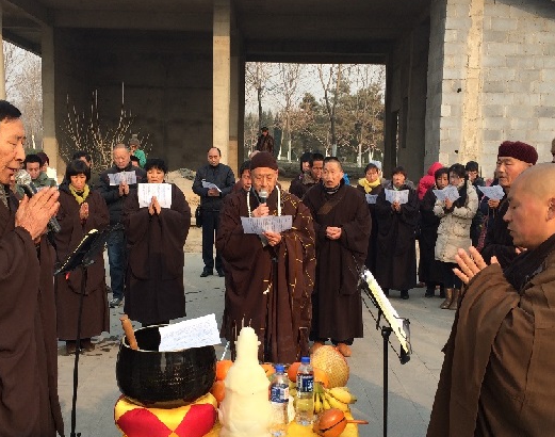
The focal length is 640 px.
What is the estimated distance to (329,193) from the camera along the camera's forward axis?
6965 mm

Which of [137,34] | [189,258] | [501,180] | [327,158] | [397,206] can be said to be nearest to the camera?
[501,180]

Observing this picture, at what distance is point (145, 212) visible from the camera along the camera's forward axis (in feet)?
24.4

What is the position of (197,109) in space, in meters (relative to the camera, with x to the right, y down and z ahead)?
(-3.18, -4.32, 25.27)

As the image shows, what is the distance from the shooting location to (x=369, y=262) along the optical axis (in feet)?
32.9

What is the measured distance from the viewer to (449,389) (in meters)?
2.51

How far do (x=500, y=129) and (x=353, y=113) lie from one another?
1203 inches

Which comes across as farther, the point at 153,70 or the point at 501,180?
the point at 153,70

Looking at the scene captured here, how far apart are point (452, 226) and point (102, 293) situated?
16.5ft

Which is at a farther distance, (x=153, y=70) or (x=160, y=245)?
(x=153, y=70)

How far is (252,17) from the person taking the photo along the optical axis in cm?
2030

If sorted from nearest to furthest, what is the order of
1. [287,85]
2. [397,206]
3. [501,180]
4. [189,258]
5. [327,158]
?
[501,180], [327,158], [397,206], [189,258], [287,85]

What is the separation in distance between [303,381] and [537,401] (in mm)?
1124

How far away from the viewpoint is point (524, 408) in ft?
7.18

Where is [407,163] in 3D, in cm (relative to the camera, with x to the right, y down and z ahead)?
(379, -160, 1877)

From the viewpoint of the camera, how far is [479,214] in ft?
31.1

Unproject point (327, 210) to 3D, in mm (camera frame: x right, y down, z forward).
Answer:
(537, -84, 6871)

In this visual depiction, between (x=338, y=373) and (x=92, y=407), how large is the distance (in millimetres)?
2717

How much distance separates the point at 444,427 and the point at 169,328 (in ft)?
4.28

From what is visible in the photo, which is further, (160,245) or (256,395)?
(160,245)

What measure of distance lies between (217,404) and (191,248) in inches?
438

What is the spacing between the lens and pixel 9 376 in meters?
2.53

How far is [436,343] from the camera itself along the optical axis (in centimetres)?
729
